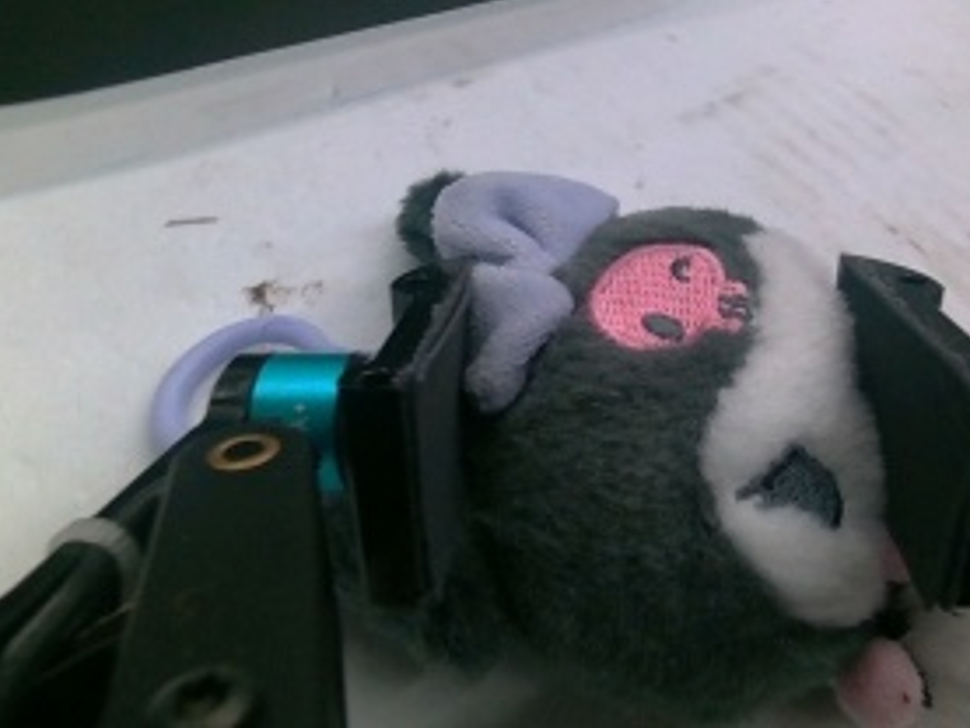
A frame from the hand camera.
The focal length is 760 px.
By my estimate, the pink skull badge seen at column 667, row 299 is 3.8 inches from the camera.
Side to side, the width of the pink skull badge seen at column 667, row 299 is about 0.8 inches.
In camera coordinates, the small plush doll seen at column 677, row 565 has a depth of 3.2 inches.
